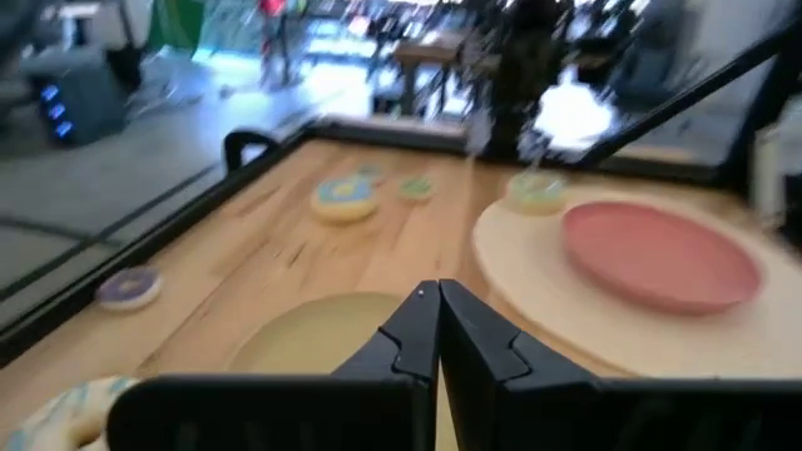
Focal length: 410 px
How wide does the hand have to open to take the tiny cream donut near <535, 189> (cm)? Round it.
About 8 centimeters, judging by the image.
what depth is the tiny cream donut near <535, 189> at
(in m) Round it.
Estimated at 0.57 meters.
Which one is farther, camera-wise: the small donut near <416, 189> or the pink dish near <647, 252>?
The small donut is deeper.
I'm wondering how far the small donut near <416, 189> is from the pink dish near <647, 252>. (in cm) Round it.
Around 31 centimeters.
